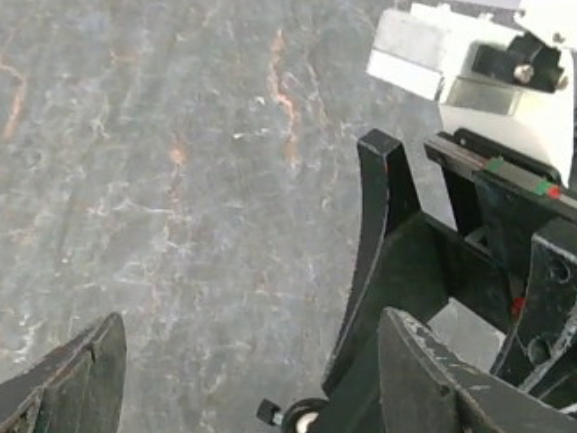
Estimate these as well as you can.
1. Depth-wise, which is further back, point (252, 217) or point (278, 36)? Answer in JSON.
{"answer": "point (278, 36)"}
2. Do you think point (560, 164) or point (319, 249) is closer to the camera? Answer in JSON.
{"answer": "point (560, 164)"}
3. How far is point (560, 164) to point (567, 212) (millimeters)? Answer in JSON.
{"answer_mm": 21}
